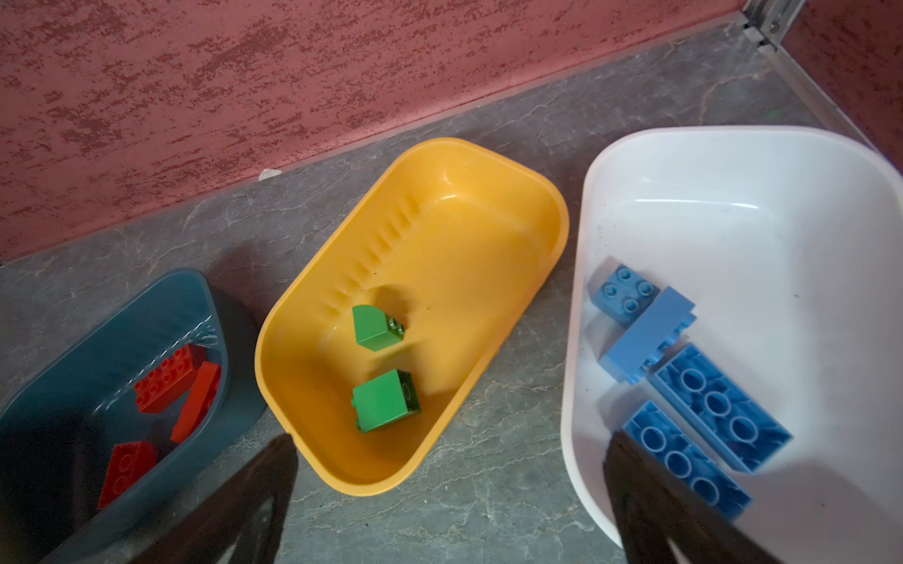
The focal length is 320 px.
If the robot picked up the yellow tub at (447, 247), it would carry it to the blue lego at (741, 431) by moving it to the right in the frame.
The gripper lines up with the red lego at (133, 459) by moving to the left.
The gripper backs away from the blue brick at (637, 351) by moving to the left.
the depth move for the blue lego at (741, 431) to reach the red lego at (133, 459), relative to the camera, is farther
the yellow tub at (447, 247) is the destination; in depth from the camera, the blue brick at (637, 351) goes farther
Vertical direction of the yellow tub at (447, 247) from the blue lego at (741, 431) in the frame: up
In image terms, the vertical direction the red lego at (133, 459) must move to reach the yellow tub at (447, 247) is up.
